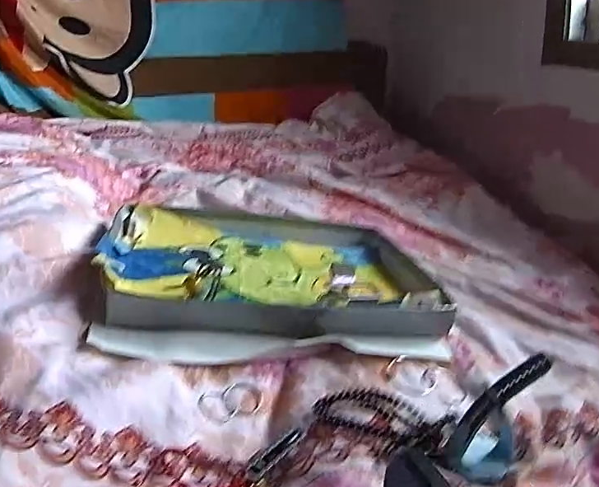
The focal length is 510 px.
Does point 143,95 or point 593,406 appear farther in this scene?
point 143,95

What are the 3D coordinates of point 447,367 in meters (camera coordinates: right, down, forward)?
(0.144, 0.112, 0.459)

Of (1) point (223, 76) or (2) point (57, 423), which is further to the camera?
(1) point (223, 76)

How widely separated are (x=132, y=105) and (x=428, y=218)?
3.429 feet

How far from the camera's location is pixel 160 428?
1.055 ft

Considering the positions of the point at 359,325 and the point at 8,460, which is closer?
the point at 8,460

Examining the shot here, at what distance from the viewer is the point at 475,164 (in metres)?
1.587

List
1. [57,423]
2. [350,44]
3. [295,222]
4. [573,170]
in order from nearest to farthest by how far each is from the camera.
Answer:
[57,423], [295,222], [573,170], [350,44]

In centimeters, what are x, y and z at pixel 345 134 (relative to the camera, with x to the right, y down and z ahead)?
(16.4, -36.1, 166.9)

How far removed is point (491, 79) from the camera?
152.3 cm

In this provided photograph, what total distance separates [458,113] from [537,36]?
0.448 meters

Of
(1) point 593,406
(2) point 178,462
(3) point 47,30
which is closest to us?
(2) point 178,462

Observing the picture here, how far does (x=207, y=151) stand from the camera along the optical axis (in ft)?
4.309

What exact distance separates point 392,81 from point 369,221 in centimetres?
135.3

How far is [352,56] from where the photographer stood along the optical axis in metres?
1.874

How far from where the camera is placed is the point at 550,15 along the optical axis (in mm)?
1236

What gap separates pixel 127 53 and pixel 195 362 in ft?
4.829

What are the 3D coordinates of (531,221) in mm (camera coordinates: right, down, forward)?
(662, -79, 1326)

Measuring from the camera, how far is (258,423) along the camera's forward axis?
0.379m

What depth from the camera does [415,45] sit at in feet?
6.407

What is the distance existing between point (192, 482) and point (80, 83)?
4.881ft

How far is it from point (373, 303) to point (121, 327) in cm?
23.5

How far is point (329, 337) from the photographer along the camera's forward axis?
457mm
